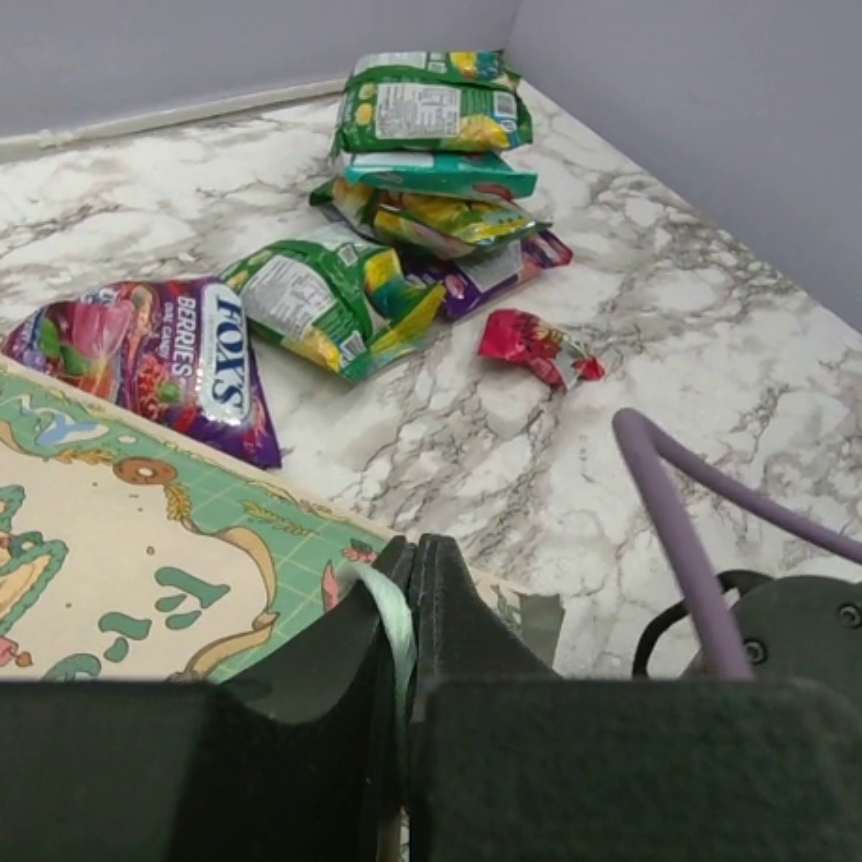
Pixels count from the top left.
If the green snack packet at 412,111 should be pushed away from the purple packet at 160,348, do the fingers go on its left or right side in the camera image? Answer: Left
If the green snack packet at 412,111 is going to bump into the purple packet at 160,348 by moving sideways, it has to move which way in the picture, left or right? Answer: Left
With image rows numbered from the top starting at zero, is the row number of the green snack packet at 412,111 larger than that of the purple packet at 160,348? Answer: No
